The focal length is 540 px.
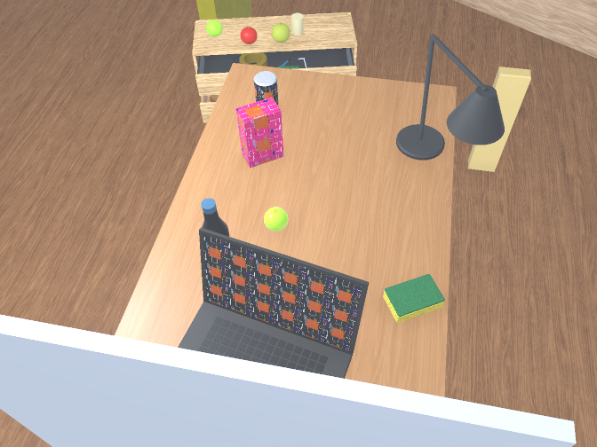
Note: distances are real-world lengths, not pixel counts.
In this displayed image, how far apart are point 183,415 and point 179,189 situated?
864mm

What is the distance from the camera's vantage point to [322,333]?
44.88 inches

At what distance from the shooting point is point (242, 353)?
1152mm

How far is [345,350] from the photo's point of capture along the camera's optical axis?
114.7cm

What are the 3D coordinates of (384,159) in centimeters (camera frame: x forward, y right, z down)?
(150.4, 23.7, -17.8)

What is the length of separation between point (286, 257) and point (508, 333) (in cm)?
135.0

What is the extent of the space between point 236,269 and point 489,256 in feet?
4.85

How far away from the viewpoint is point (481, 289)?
2178mm

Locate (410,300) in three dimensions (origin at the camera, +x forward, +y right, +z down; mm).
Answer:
(1197, 247, 169)

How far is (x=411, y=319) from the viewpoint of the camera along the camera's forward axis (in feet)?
3.96

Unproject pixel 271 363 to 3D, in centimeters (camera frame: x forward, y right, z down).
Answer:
(113.9, -5.7, 29.3)

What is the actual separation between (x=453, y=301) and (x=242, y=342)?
1223 mm

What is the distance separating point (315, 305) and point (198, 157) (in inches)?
25.04

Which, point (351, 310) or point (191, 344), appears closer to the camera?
point (351, 310)

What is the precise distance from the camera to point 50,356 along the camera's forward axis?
0.59 m

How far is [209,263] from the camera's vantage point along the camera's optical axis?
3.750ft

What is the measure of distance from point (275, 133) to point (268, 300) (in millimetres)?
496

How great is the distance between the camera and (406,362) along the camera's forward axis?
3.767 ft

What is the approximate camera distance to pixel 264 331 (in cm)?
118.4
